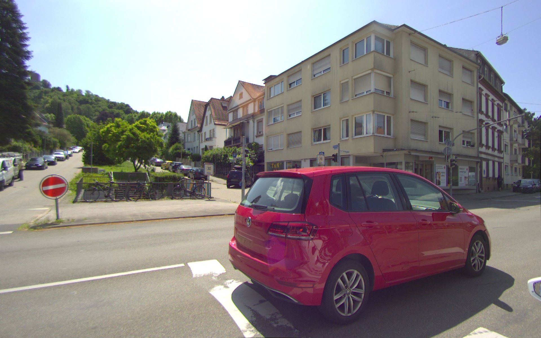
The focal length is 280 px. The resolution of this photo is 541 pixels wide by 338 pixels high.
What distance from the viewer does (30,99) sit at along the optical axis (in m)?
39.4

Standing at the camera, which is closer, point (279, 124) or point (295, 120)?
point (295, 120)

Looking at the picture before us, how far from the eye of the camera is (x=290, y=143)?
28736 millimetres

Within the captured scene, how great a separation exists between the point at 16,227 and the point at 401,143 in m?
21.6

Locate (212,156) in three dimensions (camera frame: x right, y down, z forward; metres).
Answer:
(-8.64, -1.98, 40.00)

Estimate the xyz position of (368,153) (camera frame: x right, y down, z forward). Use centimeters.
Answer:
(765, -137, 2209)

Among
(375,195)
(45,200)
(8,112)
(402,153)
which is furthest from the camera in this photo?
(8,112)

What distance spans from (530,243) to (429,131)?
19035 mm

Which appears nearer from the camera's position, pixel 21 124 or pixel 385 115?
pixel 385 115

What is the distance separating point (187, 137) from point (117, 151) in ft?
124

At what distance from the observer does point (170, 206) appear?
1126 centimetres

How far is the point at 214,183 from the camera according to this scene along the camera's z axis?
28.1 m

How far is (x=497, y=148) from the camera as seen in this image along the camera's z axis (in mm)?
34933

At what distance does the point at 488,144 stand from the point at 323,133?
70.9 feet

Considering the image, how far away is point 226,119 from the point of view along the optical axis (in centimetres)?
5492

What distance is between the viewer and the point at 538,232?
7.29 metres

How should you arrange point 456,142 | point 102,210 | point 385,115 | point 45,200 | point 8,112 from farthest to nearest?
1. point 8,112
2. point 456,142
3. point 385,115
4. point 45,200
5. point 102,210

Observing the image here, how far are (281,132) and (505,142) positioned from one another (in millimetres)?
33117

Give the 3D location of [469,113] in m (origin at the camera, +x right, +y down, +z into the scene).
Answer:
(19.59, -5.55, 27.60)

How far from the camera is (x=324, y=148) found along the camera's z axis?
79.3 feet

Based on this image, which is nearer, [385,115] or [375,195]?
[375,195]

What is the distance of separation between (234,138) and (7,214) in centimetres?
3402

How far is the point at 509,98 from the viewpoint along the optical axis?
128 feet
